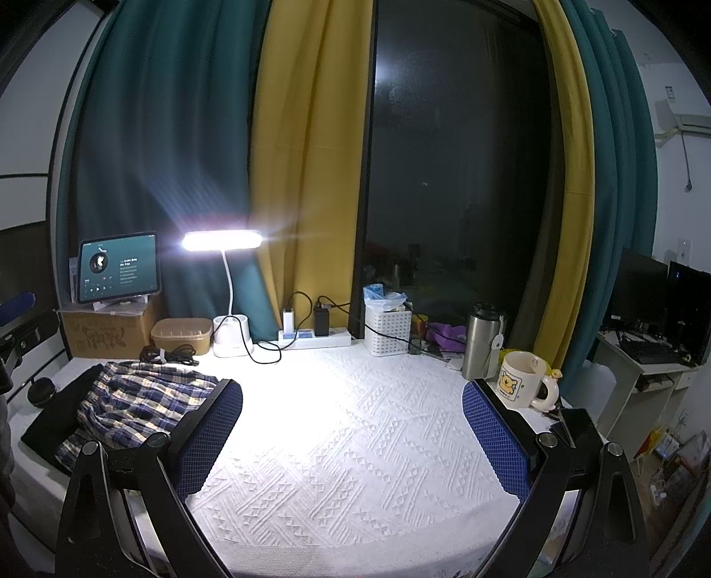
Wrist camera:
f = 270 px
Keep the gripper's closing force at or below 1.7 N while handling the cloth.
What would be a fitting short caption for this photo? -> Robot grippers at a lamplit table
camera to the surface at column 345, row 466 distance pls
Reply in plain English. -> It's 35.0 cm away.
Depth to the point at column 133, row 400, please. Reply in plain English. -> The camera is 33.3 cm from the point at column 133, row 400.
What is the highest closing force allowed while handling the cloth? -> 1.7 N
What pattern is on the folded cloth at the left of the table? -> Plaid
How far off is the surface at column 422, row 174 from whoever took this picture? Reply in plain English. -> Looks like 63.8 cm.
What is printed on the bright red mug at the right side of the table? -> The mug is not red but cream or white, and it has a cartoon figure on it.
